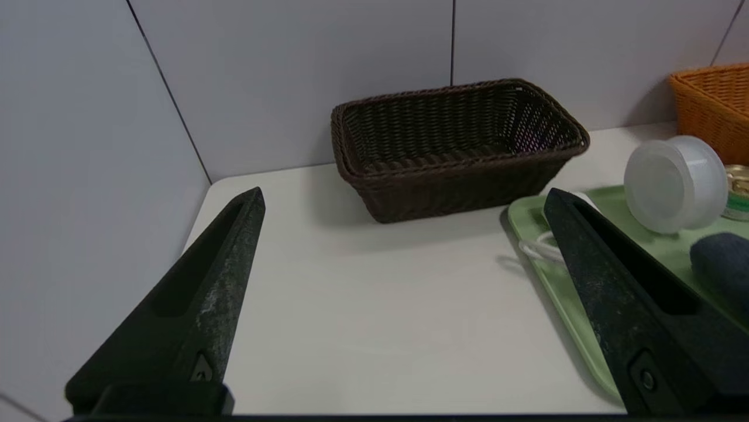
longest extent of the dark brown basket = 29 cm
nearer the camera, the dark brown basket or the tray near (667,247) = the tray
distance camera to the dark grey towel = 35 cm
